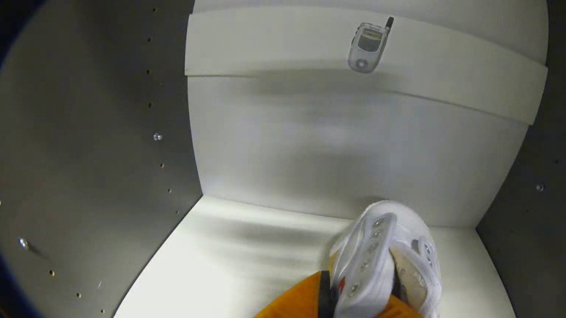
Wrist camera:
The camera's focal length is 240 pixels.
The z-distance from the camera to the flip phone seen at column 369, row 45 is one hundred sixty millimetres.
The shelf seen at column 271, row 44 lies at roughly one hundred eighty millimetres from the camera.
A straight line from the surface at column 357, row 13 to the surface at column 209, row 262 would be two hundred sixty-eight millimetres long.
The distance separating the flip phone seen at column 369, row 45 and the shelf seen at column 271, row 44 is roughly seventy-eight millimetres.
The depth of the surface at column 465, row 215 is two hundred eight millimetres.
